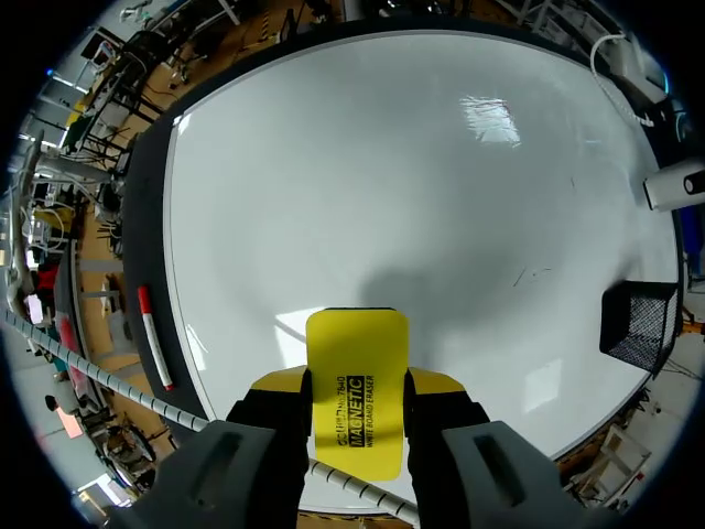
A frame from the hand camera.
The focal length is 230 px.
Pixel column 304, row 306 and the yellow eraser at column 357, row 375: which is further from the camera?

pixel column 304, row 306

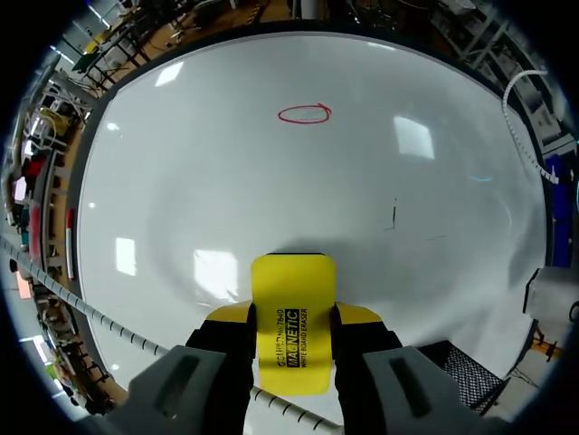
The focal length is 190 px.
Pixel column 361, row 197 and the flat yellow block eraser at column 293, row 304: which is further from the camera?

pixel column 361, row 197

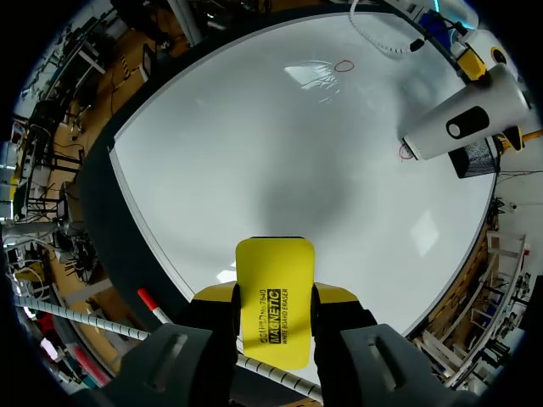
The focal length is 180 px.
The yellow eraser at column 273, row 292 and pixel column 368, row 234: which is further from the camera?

pixel column 368, row 234

